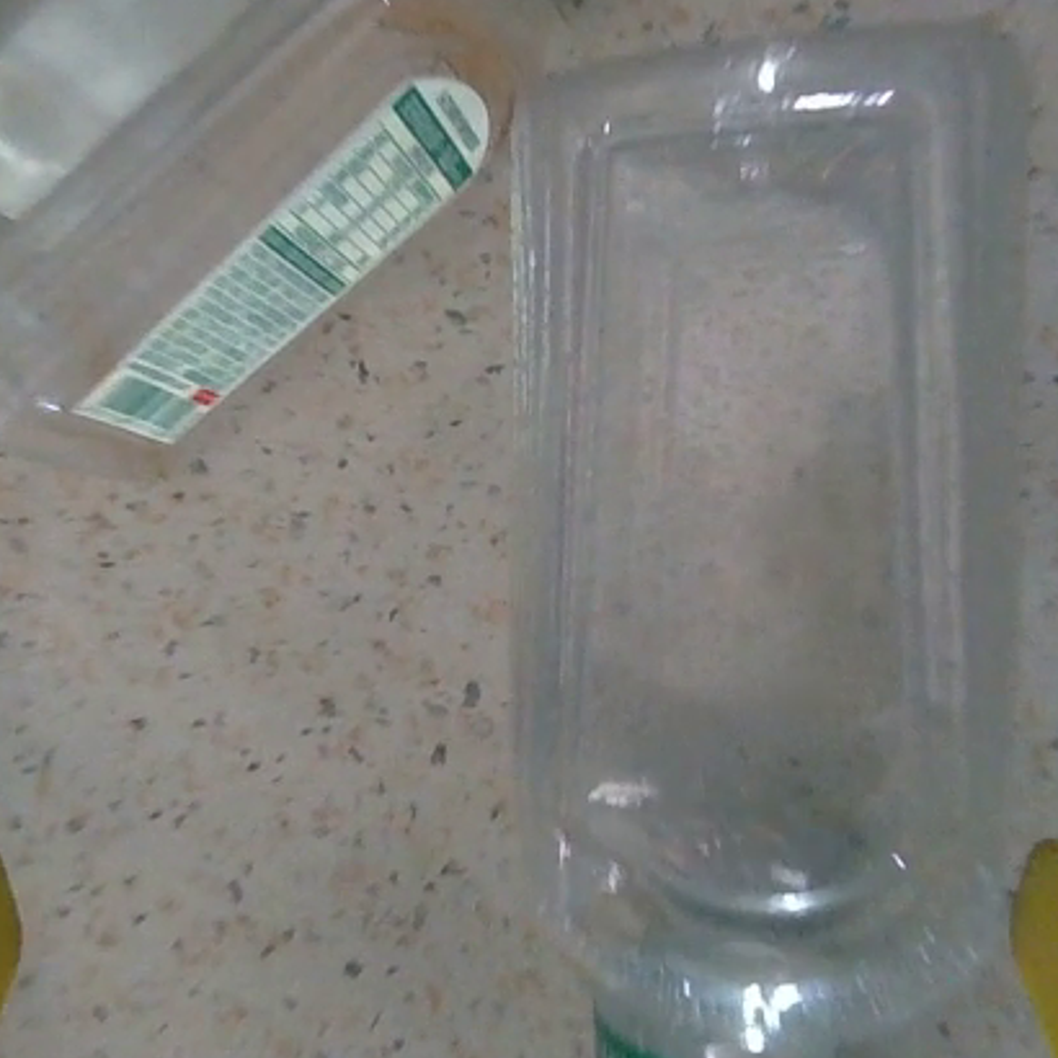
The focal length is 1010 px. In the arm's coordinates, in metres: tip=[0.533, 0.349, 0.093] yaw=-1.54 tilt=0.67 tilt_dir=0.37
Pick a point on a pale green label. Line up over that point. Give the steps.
Pale green label: pixel (403, 161)
Spot straight below the gripper: (571, 846)
Offset right in the picture ≈ -0.026 m
Offset up in the picture ≈ 0.098 m
Picture right, in the arm's axes = (cos(yaw), sin(yaw)) = (cos(-1.54), sin(-1.54)) = (0.031, -1.000)
Picture up, in the arm's axes = (-sin(yaw), cos(yaw)) = (1.000, 0.031)
Move = offset right · picture right + offset up · picture up = -0.026 · (0.031, -1.000) + 0.098 · (1.000, 0.031) = (0.097, 0.029) m
Goal = tip + move = (0.533, 0.349) + (0.097, 0.029) = (0.630, 0.378) m
Length of the move = √(0.097² + 0.029²) = 0.101 m
Lined up to begin with (within 0.02 m)? 0.101 ≥ 0.02, so no
